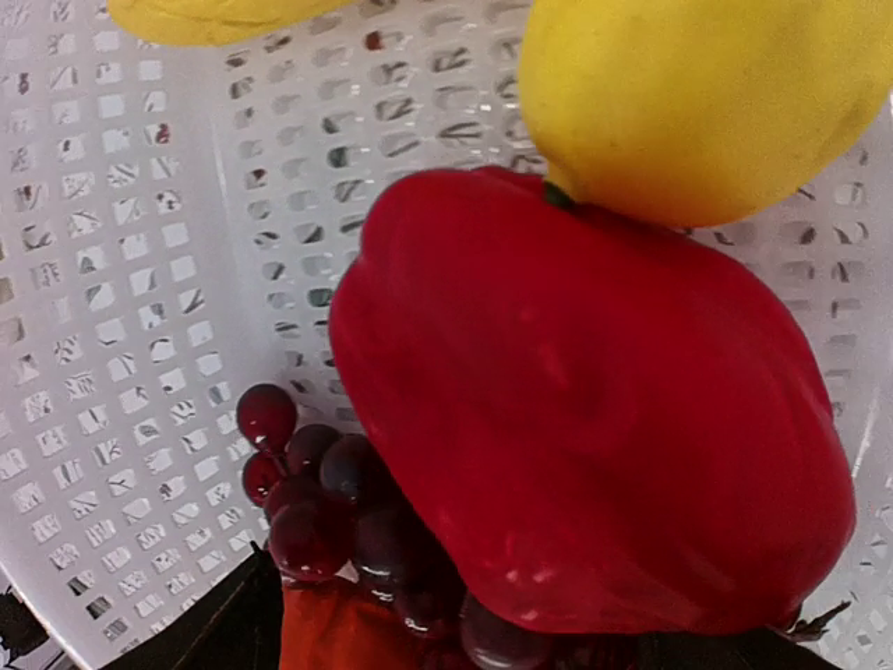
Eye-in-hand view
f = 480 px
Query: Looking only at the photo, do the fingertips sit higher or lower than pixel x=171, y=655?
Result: higher
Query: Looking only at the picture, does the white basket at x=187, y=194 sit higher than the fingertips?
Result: yes
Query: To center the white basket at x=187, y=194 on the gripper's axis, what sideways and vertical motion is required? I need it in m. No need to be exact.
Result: left: 0.08 and up: 0.07
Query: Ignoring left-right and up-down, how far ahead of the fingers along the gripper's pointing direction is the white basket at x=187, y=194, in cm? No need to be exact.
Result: 7
